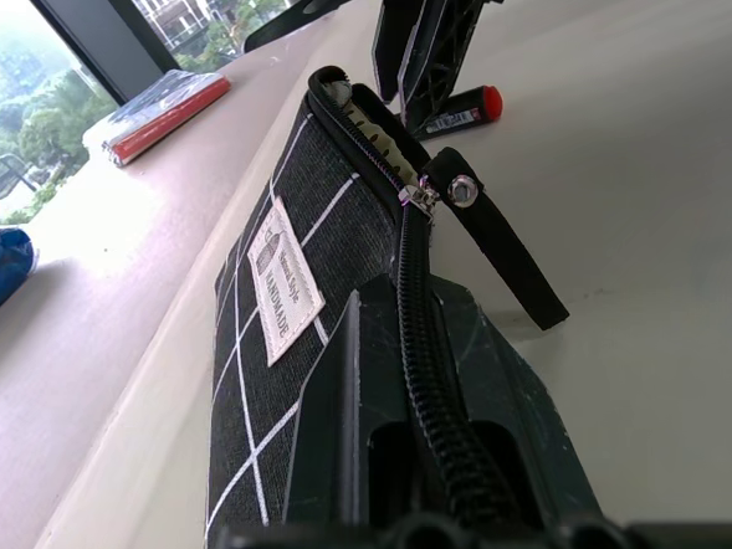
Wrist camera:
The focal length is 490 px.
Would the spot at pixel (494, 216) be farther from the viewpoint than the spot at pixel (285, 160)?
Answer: no
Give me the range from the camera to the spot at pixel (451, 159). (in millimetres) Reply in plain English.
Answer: From where the picture was taken, the spot at pixel (451, 159) is about 110 millimeters away.
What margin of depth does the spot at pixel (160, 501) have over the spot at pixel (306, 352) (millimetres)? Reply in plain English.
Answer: The spot at pixel (160, 501) is farther from the camera than the spot at pixel (306, 352) by 51 millimeters.
